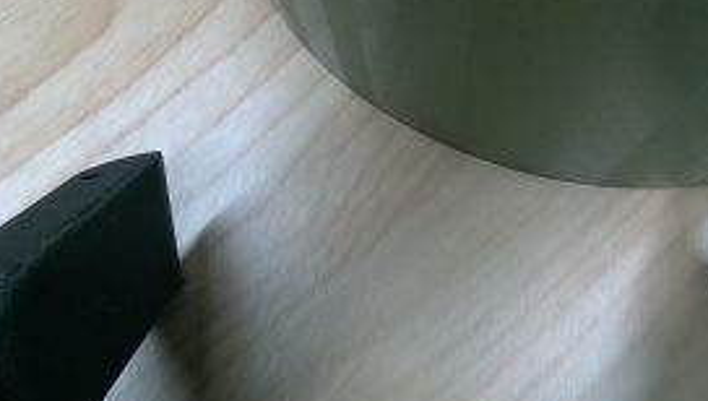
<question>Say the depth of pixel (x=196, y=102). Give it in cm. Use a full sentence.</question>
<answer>The depth of pixel (x=196, y=102) is 11 centimetres.</answer>
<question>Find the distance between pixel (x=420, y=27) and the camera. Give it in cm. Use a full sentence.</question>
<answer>The z-distance from the camera to pixel (x=420, y=27) is 8 centimetres.</answer>
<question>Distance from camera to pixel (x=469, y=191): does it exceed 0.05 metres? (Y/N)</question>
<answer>Y.</answer>
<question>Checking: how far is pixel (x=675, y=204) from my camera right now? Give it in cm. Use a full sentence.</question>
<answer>From the lens, pixel (x=675, y=204) is about 10 centimetres away.</answer>
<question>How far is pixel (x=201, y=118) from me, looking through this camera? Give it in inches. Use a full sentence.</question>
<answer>Pixel (x=201, y=118) appears at a camera distance of 4 inches.</answer>
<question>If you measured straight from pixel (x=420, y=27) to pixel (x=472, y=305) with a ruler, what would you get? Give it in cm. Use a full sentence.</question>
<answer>A string stretched from pixel (x=420, y=27) to pixel (x=472, y=305) would measure 5 centimetres.</answer>
